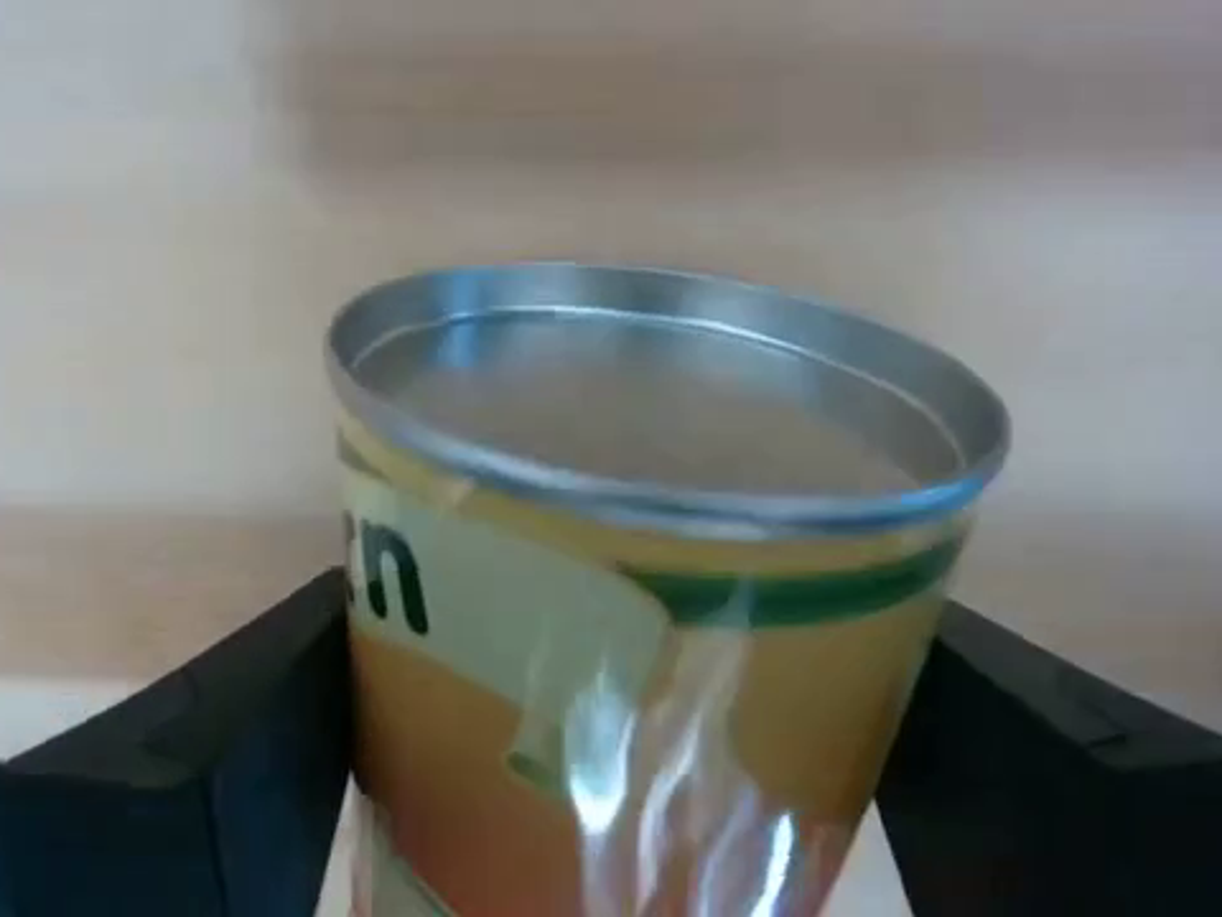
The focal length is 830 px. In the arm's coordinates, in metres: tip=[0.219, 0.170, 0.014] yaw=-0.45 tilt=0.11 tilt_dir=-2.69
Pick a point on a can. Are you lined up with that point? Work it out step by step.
Can: at (678, 648)
Where the gripper would land: (584, 605)
Error right in the image ≈ 0.006 m
Error up in the image ≈ 0.022 m (as if seen from straight overhead; perspective puts the point's pixel below the landing spot)
Image right, in the arm's axes = (cos(yaw), sin(yaw)) = (cos(-0.45), sin(-0.45)) = (0.900, -0.435)
Image up, in the arm's axes = (-sin(yaw), cos(yaw)) = (0.435, 0.900)
Move = error right * image right + error up * image up = 0.006 * (0.900, -0.435) + 0.022 * (0.435, 0.900) = (0.015, 0.017) m
New position = tip + move = (0.219, 0.170) + (0.015, 0.017) = (0.234, 0.187) m
Length of the move = sqrt(0.015^2 + 0.017^2) = 0.023 m
Lined up (within 0.02 m)? 0.023 >= 0.02, so no
